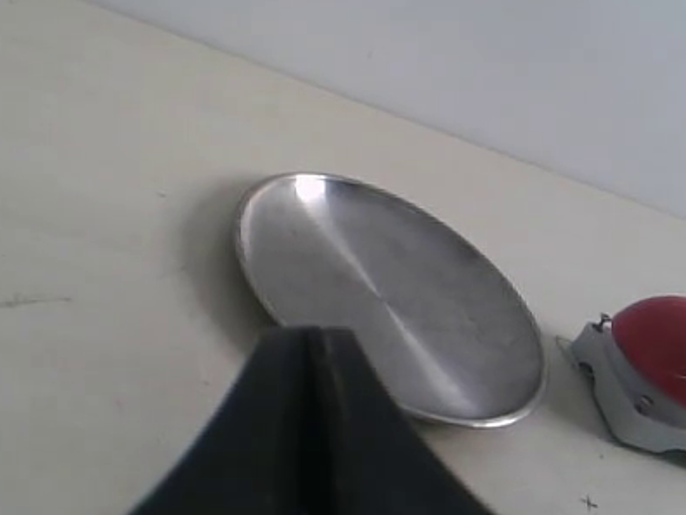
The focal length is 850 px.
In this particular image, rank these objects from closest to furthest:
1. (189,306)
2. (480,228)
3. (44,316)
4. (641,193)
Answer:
1. (44,316)
2. (189,306)
3. (480,228)
4. (641,193)

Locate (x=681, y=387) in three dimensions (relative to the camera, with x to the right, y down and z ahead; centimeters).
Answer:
(18.6, 7.0, 49.5)

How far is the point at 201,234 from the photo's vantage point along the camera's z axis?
18.65 inches

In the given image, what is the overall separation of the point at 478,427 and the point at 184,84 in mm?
321

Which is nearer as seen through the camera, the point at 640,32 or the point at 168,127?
the point at 168,127

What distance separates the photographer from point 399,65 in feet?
2.33

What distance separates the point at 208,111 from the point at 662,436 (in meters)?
0.35

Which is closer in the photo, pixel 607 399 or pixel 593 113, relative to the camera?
pixel 607 399

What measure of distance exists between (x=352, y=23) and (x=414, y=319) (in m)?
0.29

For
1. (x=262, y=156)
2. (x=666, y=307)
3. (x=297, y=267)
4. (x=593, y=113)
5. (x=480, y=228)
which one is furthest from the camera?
(x=593, y=113)

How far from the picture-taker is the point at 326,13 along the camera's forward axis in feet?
2.19

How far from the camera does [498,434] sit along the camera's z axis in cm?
46.3

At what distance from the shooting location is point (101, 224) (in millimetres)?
439

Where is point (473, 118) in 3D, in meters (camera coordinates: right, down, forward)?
(0.117, -0.123, 0.756)

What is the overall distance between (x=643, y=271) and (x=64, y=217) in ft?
1.59

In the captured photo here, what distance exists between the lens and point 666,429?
1.640 feet

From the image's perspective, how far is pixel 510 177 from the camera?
2.448 feet

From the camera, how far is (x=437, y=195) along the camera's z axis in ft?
2.14

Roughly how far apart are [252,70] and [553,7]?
9.94 inches

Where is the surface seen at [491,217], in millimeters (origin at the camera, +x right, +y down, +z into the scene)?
(115, -31, 667)

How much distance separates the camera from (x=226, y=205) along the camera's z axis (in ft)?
1.67

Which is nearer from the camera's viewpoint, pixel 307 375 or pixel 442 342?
pixel 307 375

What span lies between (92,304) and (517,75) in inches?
18.32
